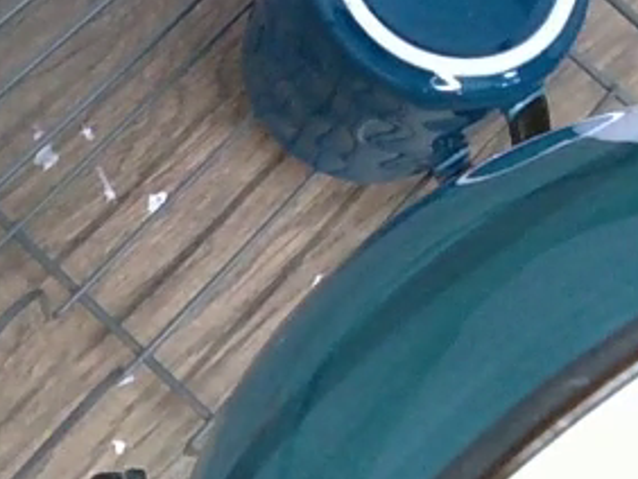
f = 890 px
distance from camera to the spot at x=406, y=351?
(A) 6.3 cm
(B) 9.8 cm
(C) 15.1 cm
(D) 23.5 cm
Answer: (A) 6.3 cm
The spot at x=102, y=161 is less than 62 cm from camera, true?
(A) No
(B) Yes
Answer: (B) Yes
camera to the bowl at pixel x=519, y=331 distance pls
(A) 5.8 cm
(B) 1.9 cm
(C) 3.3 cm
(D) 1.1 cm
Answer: (A) 5.8 cm
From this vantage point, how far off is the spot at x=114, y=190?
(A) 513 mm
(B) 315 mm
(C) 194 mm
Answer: (B) 315 mm
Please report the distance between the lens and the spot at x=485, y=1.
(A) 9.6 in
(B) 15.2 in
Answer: (A) 9.6 in
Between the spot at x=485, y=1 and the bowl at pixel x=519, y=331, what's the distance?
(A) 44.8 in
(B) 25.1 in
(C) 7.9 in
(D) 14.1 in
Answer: (C) 7.9 in
